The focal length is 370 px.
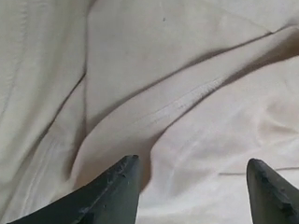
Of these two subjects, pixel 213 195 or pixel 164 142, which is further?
pixel 213 195

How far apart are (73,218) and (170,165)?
0.514ft

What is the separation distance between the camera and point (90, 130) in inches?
8.41

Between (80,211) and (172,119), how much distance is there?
13.9 cm

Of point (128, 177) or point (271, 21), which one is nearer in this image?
point (128, 177)

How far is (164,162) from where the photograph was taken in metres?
0.236

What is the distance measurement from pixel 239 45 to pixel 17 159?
143mm

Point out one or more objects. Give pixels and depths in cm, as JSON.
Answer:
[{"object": "tan t-shirt", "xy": [272, 81], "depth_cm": 23.3}]

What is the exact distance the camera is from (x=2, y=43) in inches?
7.22

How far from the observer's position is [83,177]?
8.78 inches

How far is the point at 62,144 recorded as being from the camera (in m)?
0.213

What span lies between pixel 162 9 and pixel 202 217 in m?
0.153

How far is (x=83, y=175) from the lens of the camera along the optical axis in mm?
223

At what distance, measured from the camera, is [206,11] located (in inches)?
7.99

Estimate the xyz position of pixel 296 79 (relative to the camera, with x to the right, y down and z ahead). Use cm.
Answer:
(10.0, -2.3, 23.7)

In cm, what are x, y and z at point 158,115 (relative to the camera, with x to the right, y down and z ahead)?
(0.6, 0.2, 22.1)

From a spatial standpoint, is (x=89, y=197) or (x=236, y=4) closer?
(x=89, y=197)

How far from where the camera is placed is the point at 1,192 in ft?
0.704
